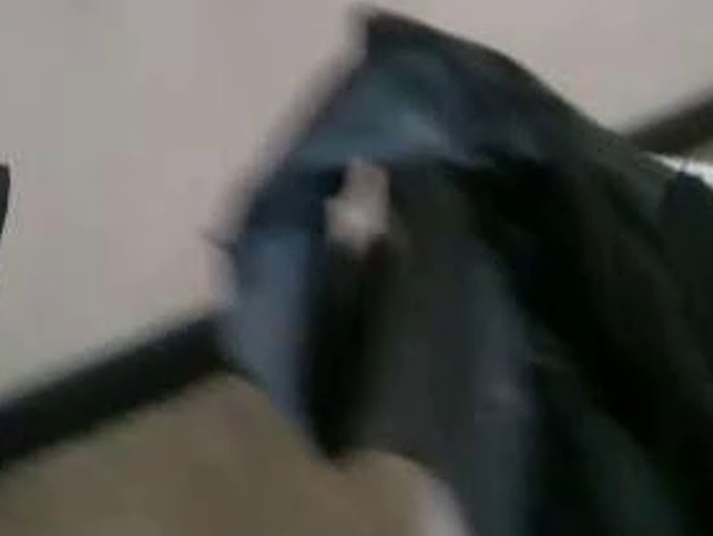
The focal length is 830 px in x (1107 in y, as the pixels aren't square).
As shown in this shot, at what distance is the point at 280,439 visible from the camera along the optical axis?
60.5 centimetres

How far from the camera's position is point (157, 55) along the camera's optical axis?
0.442 m

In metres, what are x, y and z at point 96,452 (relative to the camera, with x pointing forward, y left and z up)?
(0.567, 0.181, -0.097)

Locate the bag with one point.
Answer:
(527, 347)

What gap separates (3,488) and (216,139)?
0.228 m

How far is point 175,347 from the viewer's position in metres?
0.574

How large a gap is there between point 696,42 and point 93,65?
55.9cm

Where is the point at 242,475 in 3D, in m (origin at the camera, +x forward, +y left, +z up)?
(0.584, 0.081, -0.109)

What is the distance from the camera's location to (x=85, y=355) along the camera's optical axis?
0.530m

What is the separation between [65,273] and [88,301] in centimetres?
2.7

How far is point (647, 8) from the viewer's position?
0.690m

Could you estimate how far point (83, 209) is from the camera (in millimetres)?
467

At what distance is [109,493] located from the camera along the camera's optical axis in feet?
1.814

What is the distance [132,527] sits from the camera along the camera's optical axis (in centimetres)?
54.5

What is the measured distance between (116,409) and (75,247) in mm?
123
